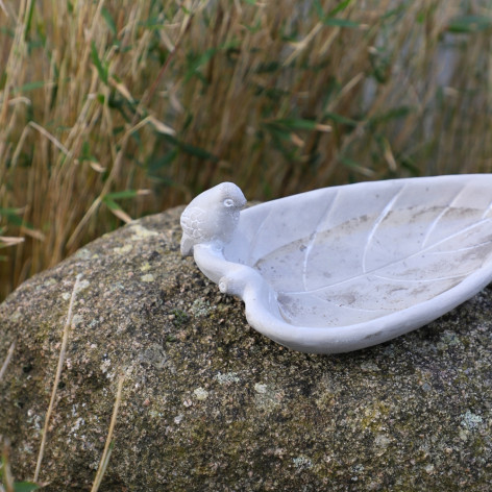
Pixel [72, 419] lies at a distance from the small bird figurine @ [212, 217] of about 0.18 metres.
Pixel [366, 367] lies at a distance from pixel [245, 339] of about 0.09 metres.
From the viewpoint of this photo, the small bird figurine is 0.81 metres away.
The distance between the lens and pixel [366, 367] is 0.80 metres.
Pixel [245, 339] has a depth from the camera of 0.82 metres.
